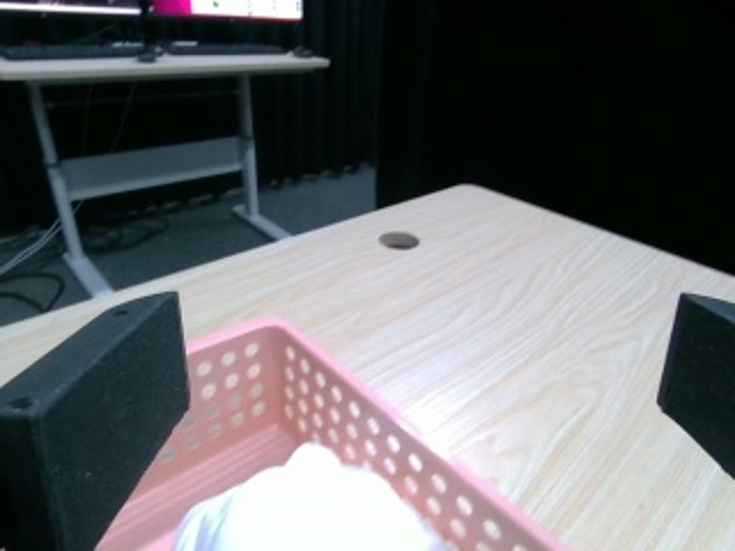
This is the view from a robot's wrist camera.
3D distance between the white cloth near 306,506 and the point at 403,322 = 256 mm.
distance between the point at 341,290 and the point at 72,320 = 240 mm.
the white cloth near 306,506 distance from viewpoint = 216 mm.
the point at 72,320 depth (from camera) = 434 mm.
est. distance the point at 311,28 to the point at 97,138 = 1124 mm.
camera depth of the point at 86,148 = 1950 mm.
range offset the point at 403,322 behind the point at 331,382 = 185 mm.
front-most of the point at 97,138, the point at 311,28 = The point at 97,138.
